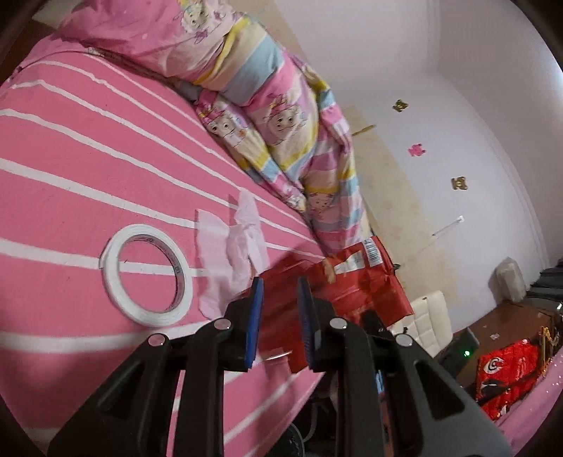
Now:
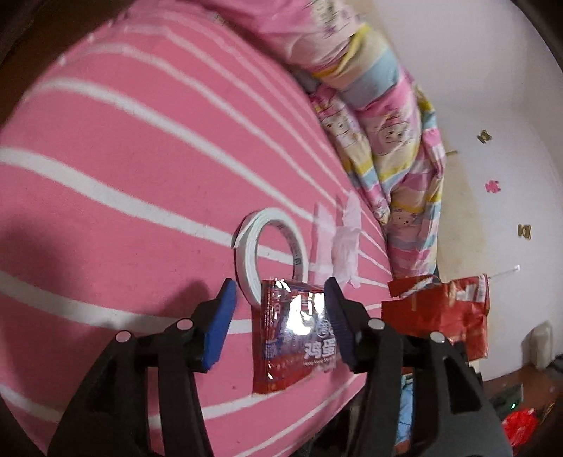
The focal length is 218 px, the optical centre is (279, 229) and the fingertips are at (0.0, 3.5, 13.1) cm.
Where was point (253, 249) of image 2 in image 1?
[115, 267]
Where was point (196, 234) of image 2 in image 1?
[66, 263]
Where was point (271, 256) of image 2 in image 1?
[145, 271]
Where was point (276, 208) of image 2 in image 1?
[140, 224]
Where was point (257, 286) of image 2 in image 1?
[126, 300]
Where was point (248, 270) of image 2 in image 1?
[113, 287]
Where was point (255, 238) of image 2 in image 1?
[115, 257]
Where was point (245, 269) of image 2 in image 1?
[110, 286]
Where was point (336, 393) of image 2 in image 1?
[279, 390]
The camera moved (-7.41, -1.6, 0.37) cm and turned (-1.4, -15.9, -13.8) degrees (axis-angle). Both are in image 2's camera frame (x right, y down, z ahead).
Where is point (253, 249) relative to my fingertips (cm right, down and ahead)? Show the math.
Same point in image 1: (115, 267)
Lens distortion: too large to triangulate
Depth ≈ 16.7 cm
Right of the camera = (x − centre x) × depth ÷ focal length = (253 − 279) × 16.7 ÷ 218 = -2.0 cm
Down from the camera = (y − centre y) × depth ÷ focal length = (249 − 229) × 16.7 ÷ 218 = 1.5 cm
Offset = (right, down, depth) − fingertips = (-2.0, 1.5, 16.7) − (0.0, 3.5, 13.1) = (-2.0, -2.0, 3.6) cm
Between the fingers? no
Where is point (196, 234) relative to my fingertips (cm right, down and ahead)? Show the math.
Same point in image 1: (66, 263)
Lens distortion: too large to triangulate
Depth ≈ 13.9 cm
Right of the camera ≈ -5.6 cm
Down from the camera ≈ 0.3 cm
Offset = (right, down, depth) − fingertips = (-5.6, 0.3, 13.9) − (0.0, 3.5, 13.1) = (-5.6, -3.2, 0.8) cm
Between the fingers? no
